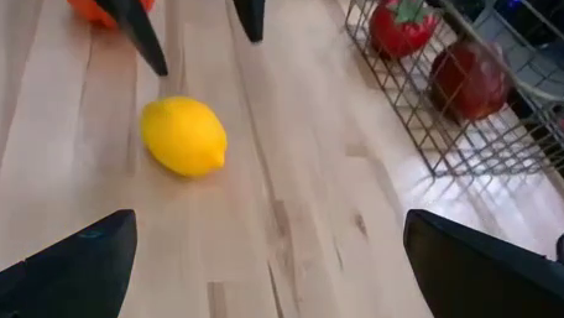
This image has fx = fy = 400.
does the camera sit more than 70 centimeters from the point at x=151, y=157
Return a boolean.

False

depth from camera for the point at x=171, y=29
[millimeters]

Estimated at 398 millimeters.

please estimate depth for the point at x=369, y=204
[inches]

It's roughly 13.5 inches from the lens.

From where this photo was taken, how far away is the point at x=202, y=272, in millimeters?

Approximately 253 millimeters.

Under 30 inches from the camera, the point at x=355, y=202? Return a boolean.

True

